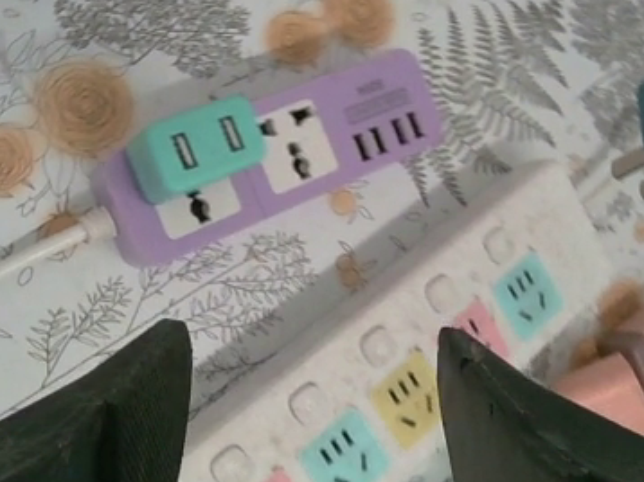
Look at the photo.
**Question:** Does moving the light teal plug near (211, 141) rightward, as the camera sees it, eat into the gap between it and the purple socket block near (375, 112)? Answer in JSON.
**Answer:** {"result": "yes"}

**Question:** If this photo were mirrored top-to-bottom, would the purple socket block near (375, 112) appear on the left or right of the light teal plug? Answer in JSON.
**Answer:** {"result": "right"}

**Question:** If objects were handed over in order from the top of the image to the bottom, which of the white power strip or the light teal plug would be handed over last? Answer in JSON.
**Answer:** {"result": "the white power strip"}

**Question:** In standard image coordinates, where y grows downward, which of the white power strip or the light teal plug has the larger y value? Answer in JSON.
**Answer:** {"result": "the white power strip"}

